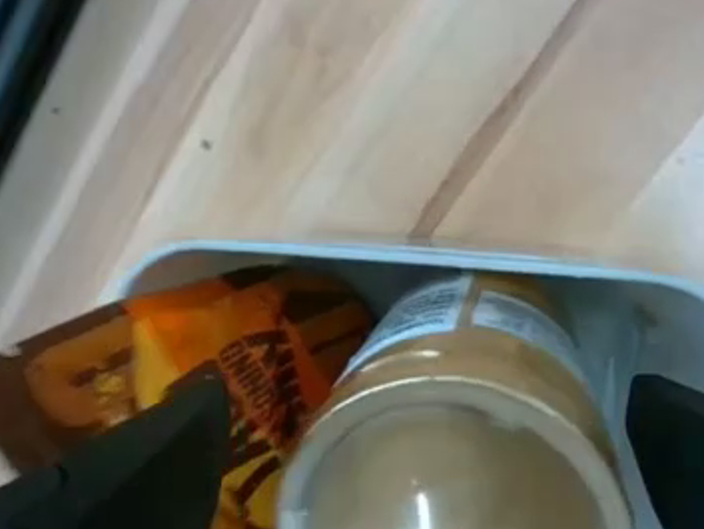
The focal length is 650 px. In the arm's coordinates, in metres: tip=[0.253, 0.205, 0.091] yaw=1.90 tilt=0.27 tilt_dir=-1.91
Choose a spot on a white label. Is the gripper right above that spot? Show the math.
White label: at (495, 314)
Where the gripper would land: (430, 401)
Gap right in the image ≈ 0.009 m
Gap up in the image ≈ 0.011 m
Image right, in the arm's axes = (cos(yaw), sin(yaw)) = (cos(1.90), sin(1.90)) = (-0.323, 0.946)
Image up, in the arm's axes = (-sin(yaw), cos(yaw)) = (-0.946, -0.323)
Move = gap right × image right + gap up × image up = 0.009 × (-0.323, 0.946) + 0.011 × (-0.946, -0.323) = (-0.013, 0.005) m
Goal = tip + move = (0.253, 0.205) + (-0.013, 0.005) = (0.240, 0.210) m
Length of the move = √((-0.013)² + 0.005²) = 0.014 m
Lined up (within 0.02 m)? 0.014 < 0.02, so yes
